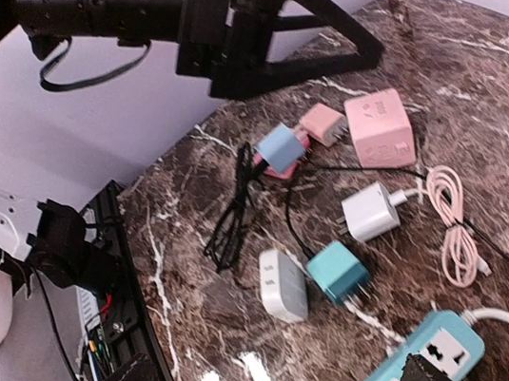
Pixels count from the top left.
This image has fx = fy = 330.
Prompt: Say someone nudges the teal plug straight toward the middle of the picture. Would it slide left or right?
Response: Left.

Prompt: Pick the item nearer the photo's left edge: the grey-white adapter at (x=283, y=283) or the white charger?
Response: The grey-white adapter.

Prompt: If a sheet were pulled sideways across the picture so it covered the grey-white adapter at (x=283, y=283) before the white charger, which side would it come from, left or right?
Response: Left.

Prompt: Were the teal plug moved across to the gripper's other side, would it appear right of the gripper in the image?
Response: No.

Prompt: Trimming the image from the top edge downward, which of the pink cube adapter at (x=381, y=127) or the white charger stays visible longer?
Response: The white charger.

